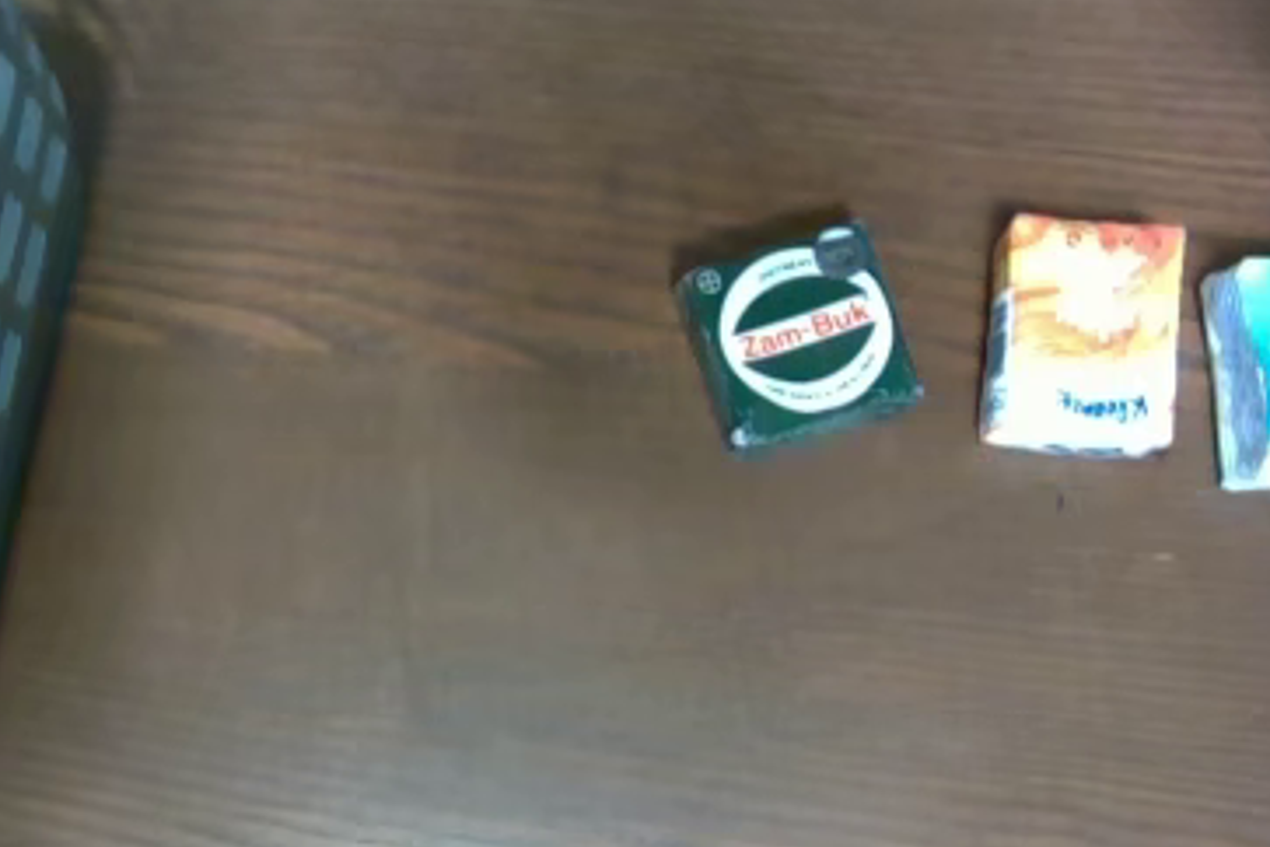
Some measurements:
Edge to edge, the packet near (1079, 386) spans 56 millimeters.
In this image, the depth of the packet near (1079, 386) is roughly 362 millimeters.
